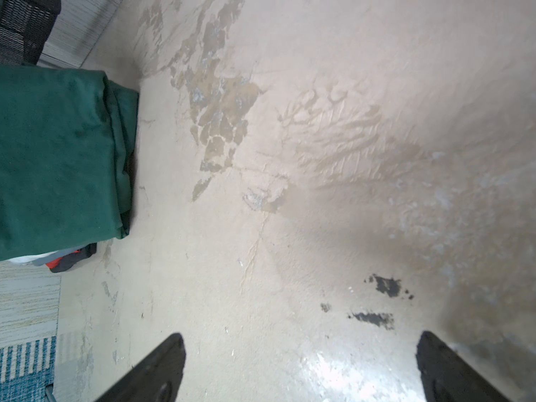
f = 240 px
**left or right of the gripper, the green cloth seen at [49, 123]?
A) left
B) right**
A) left

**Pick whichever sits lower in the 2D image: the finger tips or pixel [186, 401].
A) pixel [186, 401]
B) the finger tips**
A) pixel [186, 401]

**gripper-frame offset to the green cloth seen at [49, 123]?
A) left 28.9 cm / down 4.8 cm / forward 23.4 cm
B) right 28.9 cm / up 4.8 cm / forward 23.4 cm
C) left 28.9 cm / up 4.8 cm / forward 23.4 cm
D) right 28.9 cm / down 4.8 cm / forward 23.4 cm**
C) left 28.9 cm / up 4.8 cm / forward 23.4 cm

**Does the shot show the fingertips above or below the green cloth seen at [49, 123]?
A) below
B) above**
A) below

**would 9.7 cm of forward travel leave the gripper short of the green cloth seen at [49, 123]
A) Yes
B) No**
A) Yes

